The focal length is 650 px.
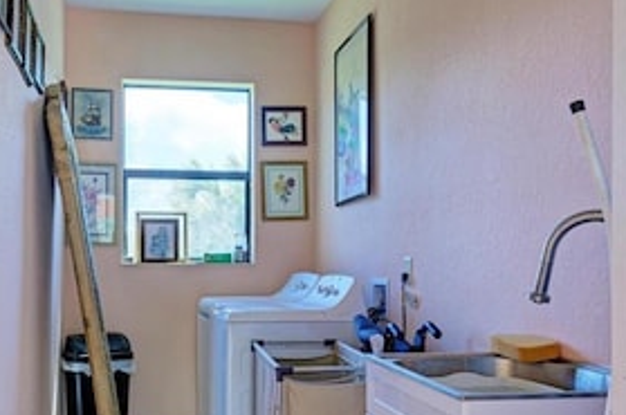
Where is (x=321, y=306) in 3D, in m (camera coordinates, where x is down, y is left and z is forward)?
(0.51, -0.03, 3.30)

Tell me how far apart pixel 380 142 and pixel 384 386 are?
159cm

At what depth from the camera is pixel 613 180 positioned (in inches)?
44.0

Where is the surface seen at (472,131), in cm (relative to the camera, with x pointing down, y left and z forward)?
(-25, -53, 236)

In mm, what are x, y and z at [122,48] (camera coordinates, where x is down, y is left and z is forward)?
(-998, 1226, 4080)

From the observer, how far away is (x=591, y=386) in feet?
5.35

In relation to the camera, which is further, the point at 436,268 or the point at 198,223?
the point at 198,223

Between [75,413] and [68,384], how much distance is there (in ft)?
0.57

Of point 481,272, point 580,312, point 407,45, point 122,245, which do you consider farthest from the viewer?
point 122,245

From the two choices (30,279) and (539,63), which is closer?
(539,63)

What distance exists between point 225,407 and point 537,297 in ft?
5.83

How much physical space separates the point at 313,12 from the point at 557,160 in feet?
8.81

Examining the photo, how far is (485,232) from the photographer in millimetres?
2232

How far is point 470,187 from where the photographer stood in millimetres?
2362

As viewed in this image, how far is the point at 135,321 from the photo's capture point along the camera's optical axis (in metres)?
3.99

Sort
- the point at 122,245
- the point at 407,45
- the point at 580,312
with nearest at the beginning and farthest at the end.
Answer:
1. the point at 580,312
2. the point at 407,45
3. the point at 122,245

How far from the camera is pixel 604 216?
1333 millimetres

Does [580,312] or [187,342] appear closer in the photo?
[580,312]

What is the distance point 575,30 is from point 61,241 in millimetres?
2880

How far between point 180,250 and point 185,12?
59.3 inches

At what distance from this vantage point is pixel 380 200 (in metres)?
3.21

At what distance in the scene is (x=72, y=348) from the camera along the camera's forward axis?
11.7 ft

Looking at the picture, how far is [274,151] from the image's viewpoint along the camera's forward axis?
14.2 ft
